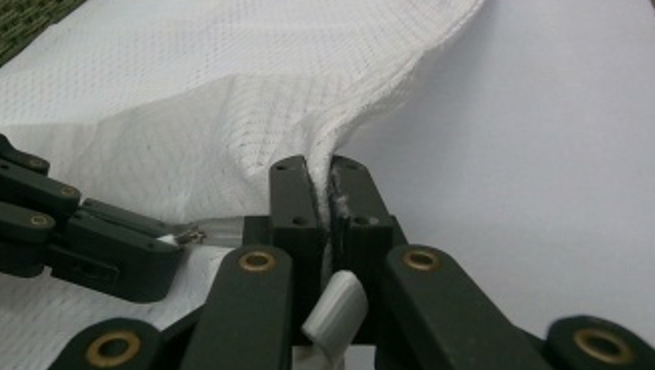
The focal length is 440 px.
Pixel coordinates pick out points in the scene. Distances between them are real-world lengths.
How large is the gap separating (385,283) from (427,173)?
133 millimetres

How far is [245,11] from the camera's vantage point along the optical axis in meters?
0.34

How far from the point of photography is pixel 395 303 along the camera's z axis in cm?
7.1

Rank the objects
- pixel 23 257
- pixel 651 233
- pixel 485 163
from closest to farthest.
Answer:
pixel 23 257, pixel 651 233, pixel 485 163

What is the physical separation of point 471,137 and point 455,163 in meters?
0.02

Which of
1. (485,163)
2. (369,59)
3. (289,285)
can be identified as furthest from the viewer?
(369,59)

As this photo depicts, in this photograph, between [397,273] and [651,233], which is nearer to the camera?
[397,273]

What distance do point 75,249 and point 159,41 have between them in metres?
0.24

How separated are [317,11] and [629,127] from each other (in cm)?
21.0

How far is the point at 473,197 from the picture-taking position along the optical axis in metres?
0.19

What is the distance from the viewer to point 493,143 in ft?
0.68

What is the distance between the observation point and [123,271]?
147mm

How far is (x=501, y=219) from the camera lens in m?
0.18

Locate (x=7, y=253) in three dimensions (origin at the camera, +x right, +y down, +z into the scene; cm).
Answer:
(-10.1, 2.2, 12.9)

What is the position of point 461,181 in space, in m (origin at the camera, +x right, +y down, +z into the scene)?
(0.058, -0.002, 0.196)

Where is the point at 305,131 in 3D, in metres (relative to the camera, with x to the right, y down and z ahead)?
(-0.008, -0.018, 0.146)

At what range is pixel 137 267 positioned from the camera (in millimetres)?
147

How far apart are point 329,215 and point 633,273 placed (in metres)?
0.13

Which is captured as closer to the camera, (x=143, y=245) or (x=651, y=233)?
(x=143, y=245)

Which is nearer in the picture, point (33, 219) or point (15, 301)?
point (33, 219)

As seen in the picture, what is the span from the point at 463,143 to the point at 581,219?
5.8cm

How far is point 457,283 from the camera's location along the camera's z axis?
0.228 feet

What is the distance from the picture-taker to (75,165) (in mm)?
205
